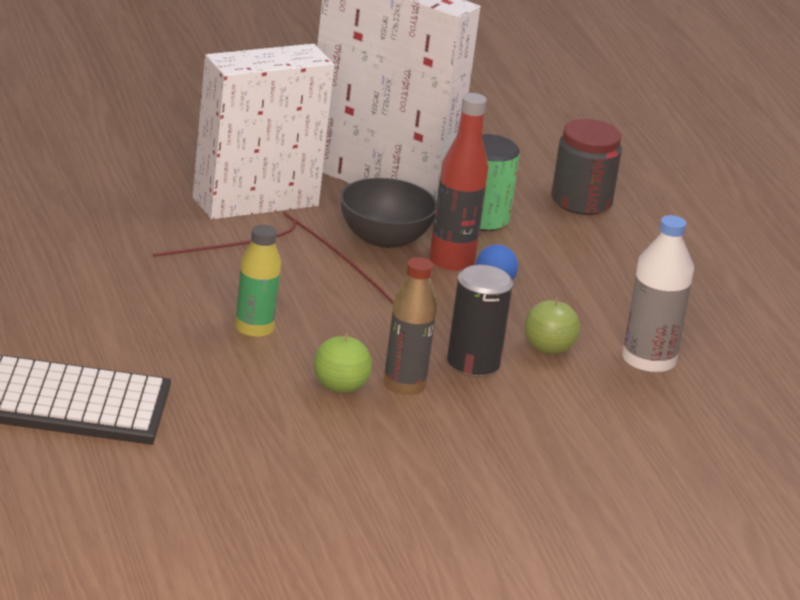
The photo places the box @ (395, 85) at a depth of 3.81 metres.
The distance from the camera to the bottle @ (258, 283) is 3.50 metres.
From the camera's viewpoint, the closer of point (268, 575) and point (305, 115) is point (268, 575).
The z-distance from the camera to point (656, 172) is 4.05 metres.
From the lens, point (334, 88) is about 3.87 metres away.
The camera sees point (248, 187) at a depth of 3.78 metres.
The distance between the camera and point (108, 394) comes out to 3.35 metres.
